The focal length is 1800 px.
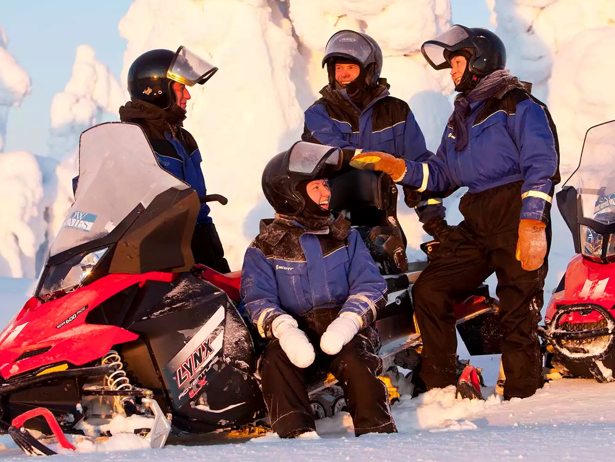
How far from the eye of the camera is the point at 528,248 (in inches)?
336

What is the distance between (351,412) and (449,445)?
5.68 ft

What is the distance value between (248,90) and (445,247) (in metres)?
18.8

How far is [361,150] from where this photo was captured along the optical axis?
9.51 metres

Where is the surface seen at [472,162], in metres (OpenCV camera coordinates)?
(0.84, -0.35, 9.21)

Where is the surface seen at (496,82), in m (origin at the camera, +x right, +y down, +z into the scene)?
(0.96, -0.75, 9.13)

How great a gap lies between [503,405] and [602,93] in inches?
730

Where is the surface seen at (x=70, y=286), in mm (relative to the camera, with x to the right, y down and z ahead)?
(-882, 207, 6720)

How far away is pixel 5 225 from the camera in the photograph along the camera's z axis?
45.0 metres

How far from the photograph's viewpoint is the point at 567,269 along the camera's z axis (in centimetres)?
944

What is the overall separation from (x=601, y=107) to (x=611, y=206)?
18.2m

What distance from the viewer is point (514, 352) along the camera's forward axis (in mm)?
8996

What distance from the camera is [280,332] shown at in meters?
7.05

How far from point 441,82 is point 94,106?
89.2ft

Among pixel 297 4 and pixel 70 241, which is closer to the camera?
pixel 70 241

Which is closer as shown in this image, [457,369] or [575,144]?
[457,369]

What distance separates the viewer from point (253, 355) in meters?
7.40

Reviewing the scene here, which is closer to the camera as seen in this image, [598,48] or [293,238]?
[293,238]

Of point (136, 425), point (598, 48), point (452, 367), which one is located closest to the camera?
point (136, 425)

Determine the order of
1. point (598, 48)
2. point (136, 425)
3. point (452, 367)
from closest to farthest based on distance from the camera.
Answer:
1. point (136, 425)
2. point (452, 367)
3. point (598, 48)

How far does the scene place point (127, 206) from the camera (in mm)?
6963

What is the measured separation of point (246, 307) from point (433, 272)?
206cm

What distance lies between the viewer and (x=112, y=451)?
19.4ft
